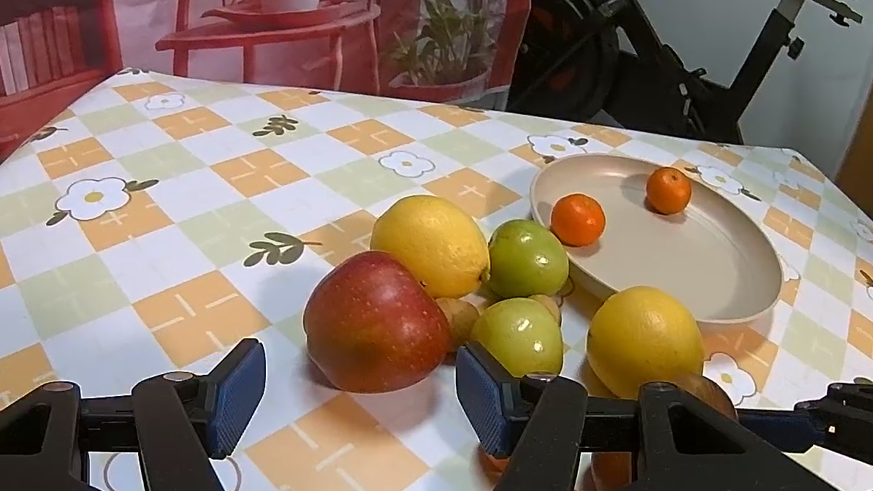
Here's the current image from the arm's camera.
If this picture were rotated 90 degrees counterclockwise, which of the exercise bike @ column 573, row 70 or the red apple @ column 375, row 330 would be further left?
the exercise bike
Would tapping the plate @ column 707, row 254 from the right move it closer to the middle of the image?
yes
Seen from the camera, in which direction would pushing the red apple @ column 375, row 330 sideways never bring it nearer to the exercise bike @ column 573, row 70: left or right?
left
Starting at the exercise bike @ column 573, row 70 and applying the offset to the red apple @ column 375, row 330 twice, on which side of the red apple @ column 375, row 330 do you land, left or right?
left
